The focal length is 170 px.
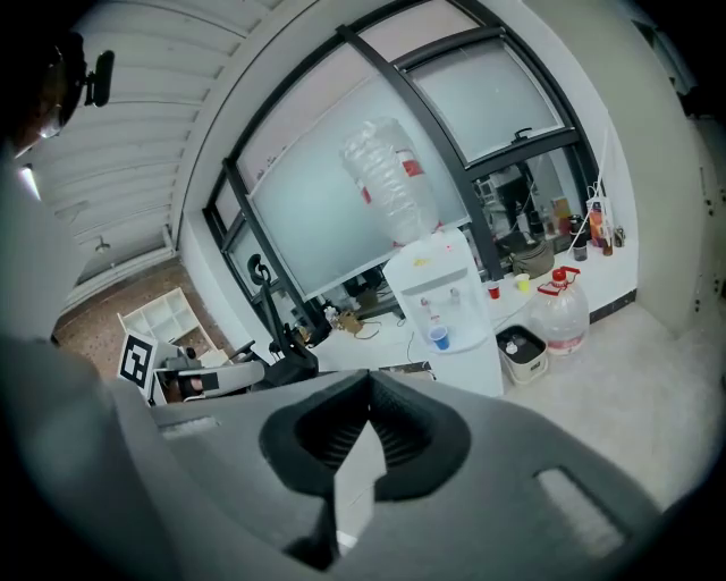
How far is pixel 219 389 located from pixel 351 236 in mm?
1264

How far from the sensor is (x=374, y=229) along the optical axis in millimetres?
1216

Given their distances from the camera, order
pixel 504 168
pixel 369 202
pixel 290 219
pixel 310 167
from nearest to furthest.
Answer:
pixel 369 202 → pixel 504 168 → pixel 310 167 → pixel 290 219

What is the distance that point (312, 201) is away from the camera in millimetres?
1275

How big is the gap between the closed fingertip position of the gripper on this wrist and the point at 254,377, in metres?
0.155

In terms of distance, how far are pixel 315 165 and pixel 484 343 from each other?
5.080ft

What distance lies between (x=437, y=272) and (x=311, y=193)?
1210 mm

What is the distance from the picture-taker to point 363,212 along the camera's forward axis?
1188 millimetres

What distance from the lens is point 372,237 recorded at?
4.091 ft

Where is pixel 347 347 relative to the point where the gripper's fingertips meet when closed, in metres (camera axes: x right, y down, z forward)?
(-0.131, 0.406, 1.159)

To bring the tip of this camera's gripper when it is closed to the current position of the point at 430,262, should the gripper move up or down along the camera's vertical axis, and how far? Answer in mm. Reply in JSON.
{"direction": "up", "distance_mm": 135}

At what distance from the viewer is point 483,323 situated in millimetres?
556

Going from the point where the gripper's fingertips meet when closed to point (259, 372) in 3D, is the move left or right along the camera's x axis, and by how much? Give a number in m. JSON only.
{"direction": "left", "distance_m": 0.125}

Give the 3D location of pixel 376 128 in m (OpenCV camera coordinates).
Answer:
(0.033, -0.511, 0.434)

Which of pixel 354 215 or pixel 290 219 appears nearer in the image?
pixel 354 215

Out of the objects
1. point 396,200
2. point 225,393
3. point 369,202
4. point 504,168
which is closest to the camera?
point 225,393

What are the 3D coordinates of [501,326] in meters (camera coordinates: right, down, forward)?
(0.765, 0.216, 0.805)

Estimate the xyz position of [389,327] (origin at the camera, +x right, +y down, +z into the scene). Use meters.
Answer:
(0.168, 0.278, 1.180)

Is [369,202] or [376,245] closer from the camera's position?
[369,202]

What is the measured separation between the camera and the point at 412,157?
0.495 meters

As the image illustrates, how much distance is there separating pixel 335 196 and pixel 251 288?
5.611ft

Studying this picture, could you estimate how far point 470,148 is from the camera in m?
0.762

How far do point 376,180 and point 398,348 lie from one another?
99.0 cm

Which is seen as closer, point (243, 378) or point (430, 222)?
point (243, 378)

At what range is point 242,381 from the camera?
6.34 inches

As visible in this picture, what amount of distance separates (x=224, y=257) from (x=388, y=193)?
244.0 centimetres

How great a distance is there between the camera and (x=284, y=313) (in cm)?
219.4
